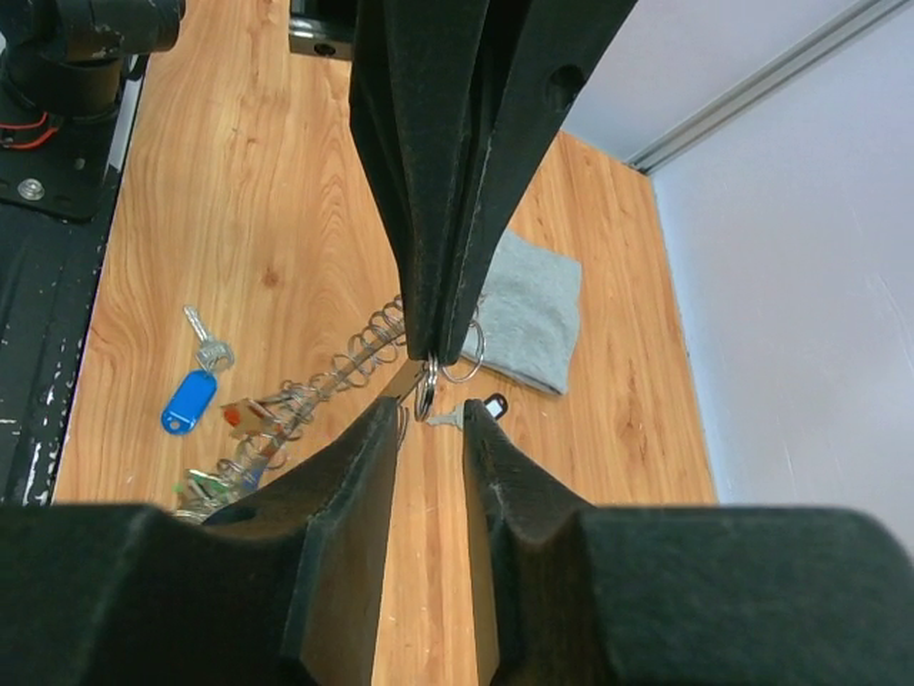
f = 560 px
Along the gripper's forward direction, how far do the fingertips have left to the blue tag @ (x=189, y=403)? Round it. about 13 centimeters
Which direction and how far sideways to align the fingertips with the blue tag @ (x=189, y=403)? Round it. left by 17 centimeters
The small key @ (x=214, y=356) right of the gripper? nope
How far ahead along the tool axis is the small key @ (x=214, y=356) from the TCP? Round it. about 17 centimeters
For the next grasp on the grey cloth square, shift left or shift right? right
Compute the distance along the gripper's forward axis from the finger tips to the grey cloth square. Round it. about 31 centimeters
